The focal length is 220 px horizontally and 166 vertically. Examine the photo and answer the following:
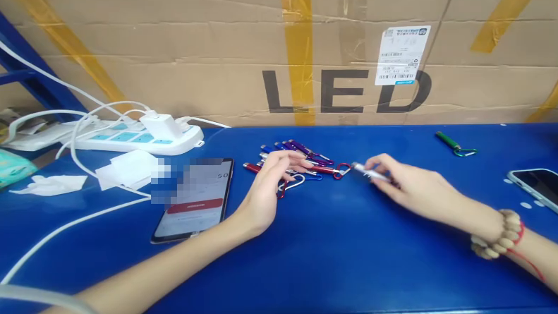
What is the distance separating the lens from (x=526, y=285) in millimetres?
199

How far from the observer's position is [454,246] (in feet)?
0.778

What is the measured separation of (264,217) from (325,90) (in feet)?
1.072

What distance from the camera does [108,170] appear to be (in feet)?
1.353

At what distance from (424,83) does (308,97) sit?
230mm

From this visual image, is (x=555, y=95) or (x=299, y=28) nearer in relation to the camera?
(x=299, y=28)

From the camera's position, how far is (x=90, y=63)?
42.6cm

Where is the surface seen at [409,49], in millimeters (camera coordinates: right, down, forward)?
(223, -241, 318)

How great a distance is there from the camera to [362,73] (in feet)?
1.223

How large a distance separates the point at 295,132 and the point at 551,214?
0.443 m

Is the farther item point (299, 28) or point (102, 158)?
point (102, 158)

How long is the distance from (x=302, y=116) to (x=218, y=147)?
0.708 ft

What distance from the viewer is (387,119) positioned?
1.481ft

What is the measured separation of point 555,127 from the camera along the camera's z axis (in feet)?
1.295

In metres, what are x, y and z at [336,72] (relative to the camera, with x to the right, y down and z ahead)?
(0.107, -0.209, 0.379)

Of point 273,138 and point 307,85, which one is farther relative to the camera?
point 273,138

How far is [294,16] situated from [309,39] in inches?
1.95

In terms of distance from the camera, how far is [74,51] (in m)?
0.408

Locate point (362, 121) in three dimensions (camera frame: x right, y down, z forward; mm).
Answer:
(189, -105, 467)

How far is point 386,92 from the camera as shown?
0.400 metres

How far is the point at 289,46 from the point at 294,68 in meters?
0.049
